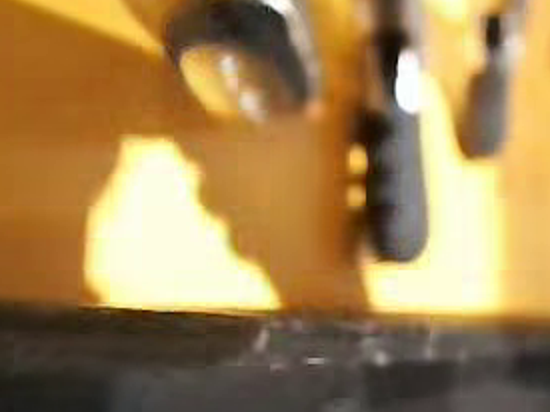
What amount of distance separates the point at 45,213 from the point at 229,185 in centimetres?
3.6

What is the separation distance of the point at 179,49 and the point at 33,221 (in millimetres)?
38

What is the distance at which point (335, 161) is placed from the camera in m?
0.15

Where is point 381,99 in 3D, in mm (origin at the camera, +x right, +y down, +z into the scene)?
(24, -25, 136)

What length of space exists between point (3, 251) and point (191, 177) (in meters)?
0.04

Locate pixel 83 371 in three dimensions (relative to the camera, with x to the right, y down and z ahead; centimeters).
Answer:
(-2.9, 2.6, 10.6)

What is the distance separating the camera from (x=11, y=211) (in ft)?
0.37

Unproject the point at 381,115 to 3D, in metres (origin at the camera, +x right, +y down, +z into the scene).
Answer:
(0.025, -0.021, 0.138)

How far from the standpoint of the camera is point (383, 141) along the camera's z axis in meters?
0.14

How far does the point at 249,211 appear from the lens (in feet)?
0.46

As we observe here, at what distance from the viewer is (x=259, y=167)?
143mm

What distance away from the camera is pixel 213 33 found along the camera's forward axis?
10.8cm

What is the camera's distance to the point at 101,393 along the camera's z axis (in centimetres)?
10.7

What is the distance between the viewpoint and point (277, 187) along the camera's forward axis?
5.68 inches

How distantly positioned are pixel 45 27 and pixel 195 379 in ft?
0.23

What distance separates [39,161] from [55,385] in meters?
0.04

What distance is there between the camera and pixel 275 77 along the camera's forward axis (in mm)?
112
